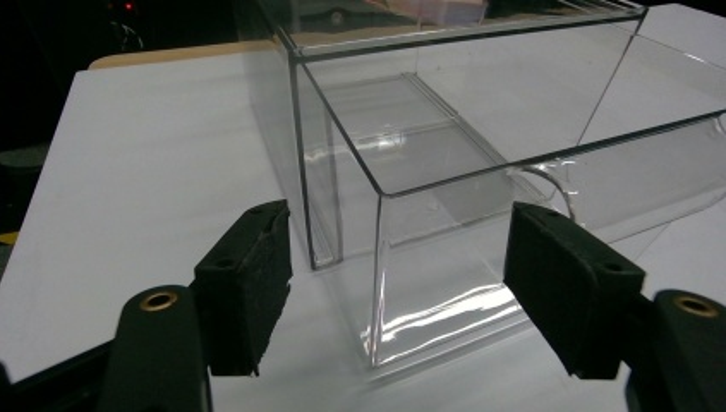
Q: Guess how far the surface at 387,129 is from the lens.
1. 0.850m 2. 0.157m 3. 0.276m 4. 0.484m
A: 3
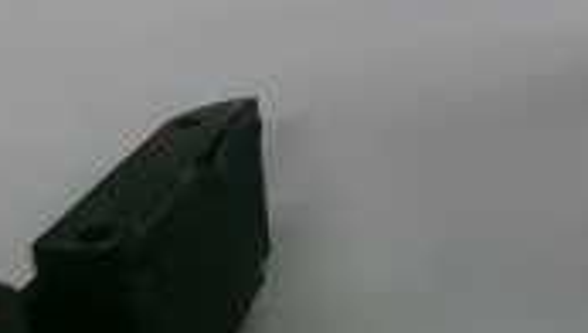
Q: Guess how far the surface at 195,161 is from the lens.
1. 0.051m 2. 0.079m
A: 2
